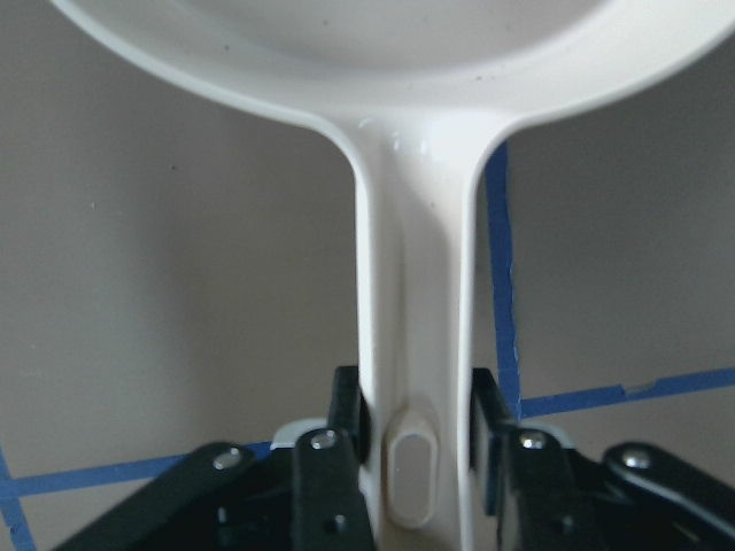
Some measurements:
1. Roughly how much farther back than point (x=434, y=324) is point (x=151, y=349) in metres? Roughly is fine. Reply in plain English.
Point (x=151, y=349) sits deeper in the scene than point (x=434, y=324), by 0.08 m.
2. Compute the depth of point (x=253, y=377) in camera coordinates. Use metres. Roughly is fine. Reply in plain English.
In this image, the depth of point (x=253, y=377) is roughly 0.23 m.
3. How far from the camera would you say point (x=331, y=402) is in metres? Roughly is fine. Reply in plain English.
Looking through the camera, point (x=331, y=402) is about 0.13 m away.
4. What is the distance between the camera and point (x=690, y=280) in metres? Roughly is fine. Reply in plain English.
The estimated depth of point (x=690, y=280) from the camera is 0.23 m.
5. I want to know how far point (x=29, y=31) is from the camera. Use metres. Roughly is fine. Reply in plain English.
The distance from the camera to point (x=29, y=31) comes out to 0.19 m.
